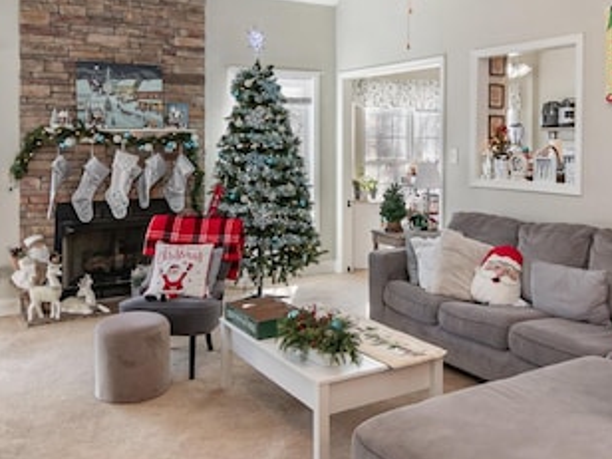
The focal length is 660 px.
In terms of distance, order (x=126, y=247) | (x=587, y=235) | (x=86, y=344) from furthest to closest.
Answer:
(x=126, y=247) > (x=86, y=344) > (x=587, y=235)

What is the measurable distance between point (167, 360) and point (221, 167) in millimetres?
2215

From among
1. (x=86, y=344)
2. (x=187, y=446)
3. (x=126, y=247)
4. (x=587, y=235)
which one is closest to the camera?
(x=187, y=446)

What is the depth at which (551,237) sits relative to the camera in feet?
13.4

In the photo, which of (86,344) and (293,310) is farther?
(86,344)

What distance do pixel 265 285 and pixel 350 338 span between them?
3462 mm

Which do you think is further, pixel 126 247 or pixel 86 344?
pixel 126 247

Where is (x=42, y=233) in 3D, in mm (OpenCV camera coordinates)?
(-2171, 11, 5695)

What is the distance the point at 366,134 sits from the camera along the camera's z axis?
7.11m

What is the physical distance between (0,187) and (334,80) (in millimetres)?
3307

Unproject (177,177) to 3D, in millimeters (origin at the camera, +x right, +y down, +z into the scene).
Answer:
(-1142, -481, 6036)

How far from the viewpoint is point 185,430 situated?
3.46 m

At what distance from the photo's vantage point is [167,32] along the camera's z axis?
6012 millimetres

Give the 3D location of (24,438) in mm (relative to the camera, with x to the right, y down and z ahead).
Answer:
(-1349, 990, 3444)

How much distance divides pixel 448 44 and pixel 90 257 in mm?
3528

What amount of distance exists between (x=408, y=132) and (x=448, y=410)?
5.29 meters

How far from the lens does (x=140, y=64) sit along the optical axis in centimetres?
590

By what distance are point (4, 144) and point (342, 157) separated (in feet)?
10.4

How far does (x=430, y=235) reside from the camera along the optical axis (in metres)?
4.84

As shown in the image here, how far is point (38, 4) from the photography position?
5449 mm

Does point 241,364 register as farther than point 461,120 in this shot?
No

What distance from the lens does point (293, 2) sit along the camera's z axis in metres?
6.55

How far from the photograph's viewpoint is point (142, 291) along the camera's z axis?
4618 mm
